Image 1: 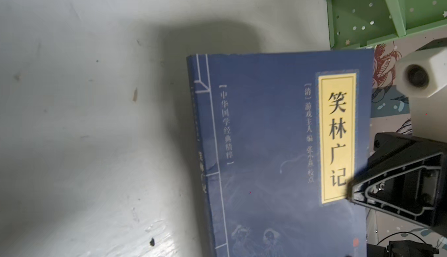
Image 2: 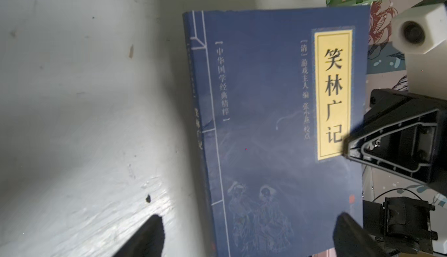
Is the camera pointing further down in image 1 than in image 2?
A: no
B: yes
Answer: A
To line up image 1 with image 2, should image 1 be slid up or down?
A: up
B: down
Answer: A
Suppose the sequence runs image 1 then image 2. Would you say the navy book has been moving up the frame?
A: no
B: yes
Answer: B
